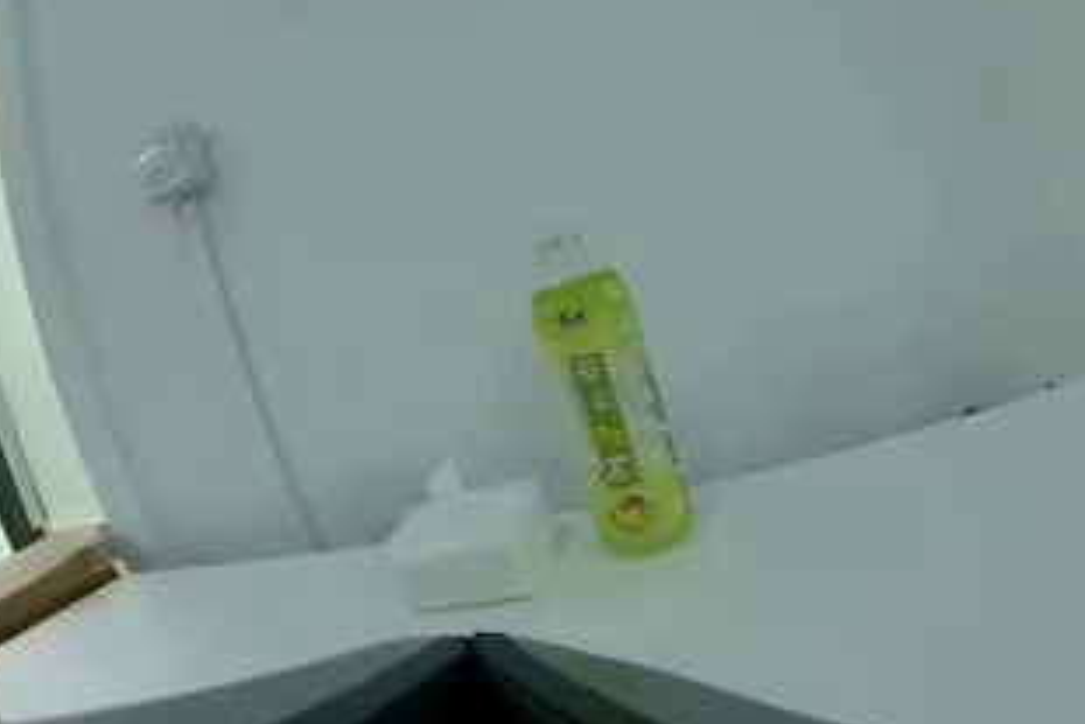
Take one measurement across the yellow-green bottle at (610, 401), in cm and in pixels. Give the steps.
Actual span ≈ 18.0 cm
Endpoints: (569, 274), (658, 550)
Span in pixels = √((658 - 569)² + (550 - 274)²) = 290 px
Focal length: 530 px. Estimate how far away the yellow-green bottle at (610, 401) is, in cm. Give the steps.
Depth = focal length · actual span / span in pixels = 530 · 18.0 / 290 = 32.9 cm
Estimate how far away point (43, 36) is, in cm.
63.1
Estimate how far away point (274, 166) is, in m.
0.585
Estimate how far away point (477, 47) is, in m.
0.504
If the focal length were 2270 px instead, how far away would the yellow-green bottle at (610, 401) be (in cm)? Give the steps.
Depth = focal length · actual span / span in pixels = 2270 · 18.0 / 290 = 140.9 cm
